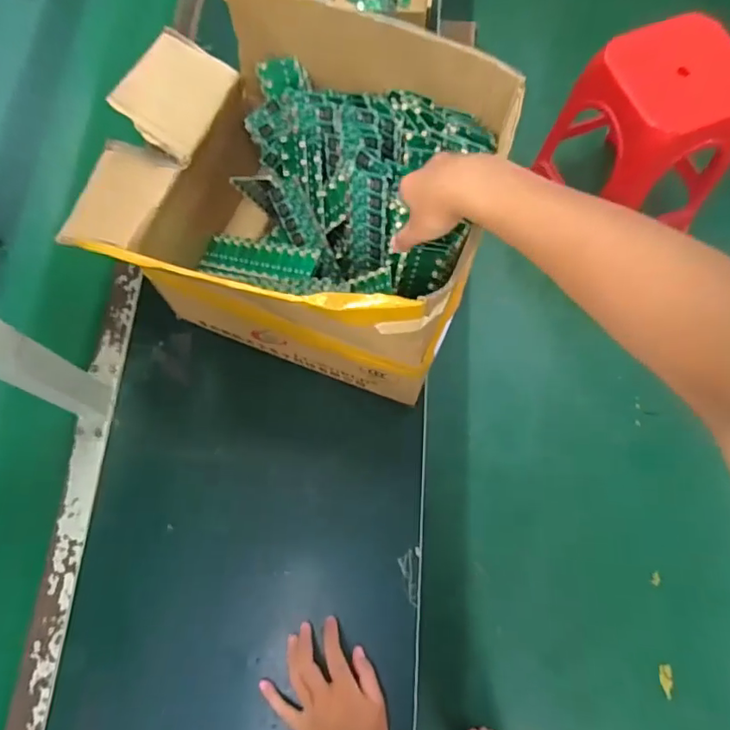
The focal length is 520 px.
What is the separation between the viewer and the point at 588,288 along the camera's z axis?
311 millimetres

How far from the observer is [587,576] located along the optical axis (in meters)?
1.33

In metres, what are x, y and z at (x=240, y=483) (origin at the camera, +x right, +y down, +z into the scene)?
(-0.154, 0.148, 0.639)

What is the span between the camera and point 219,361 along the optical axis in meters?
0.68

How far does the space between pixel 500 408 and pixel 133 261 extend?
1.15 m

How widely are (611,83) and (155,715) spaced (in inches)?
55.96

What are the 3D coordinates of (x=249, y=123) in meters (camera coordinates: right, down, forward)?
(-0.138, -0.289, 0.649)

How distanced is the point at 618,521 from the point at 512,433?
34.2 centimetres

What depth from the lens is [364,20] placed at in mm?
550

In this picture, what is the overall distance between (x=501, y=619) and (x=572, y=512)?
1.188 ft

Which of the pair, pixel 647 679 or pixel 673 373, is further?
pixel 647 679

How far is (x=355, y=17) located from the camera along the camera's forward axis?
0.55 m

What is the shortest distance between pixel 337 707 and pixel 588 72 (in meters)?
1.36

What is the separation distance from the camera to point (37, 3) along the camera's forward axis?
93.2 centimetres

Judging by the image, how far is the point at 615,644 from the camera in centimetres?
126.5

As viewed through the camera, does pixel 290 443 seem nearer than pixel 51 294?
Yes

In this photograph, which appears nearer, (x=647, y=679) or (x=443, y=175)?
(x=443, y=175)

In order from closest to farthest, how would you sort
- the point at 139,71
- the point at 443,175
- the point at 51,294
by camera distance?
the point at 443,175
the point at 139,71
the point at 51,294

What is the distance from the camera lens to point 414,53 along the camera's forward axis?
0.55m

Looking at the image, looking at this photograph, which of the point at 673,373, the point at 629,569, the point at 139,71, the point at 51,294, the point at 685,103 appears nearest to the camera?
the point at 673,373

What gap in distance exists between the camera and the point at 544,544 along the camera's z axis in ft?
4.59

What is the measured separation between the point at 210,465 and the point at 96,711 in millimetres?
286

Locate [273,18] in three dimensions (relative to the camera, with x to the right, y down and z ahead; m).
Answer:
(-0.097, -0.369, 0.582)
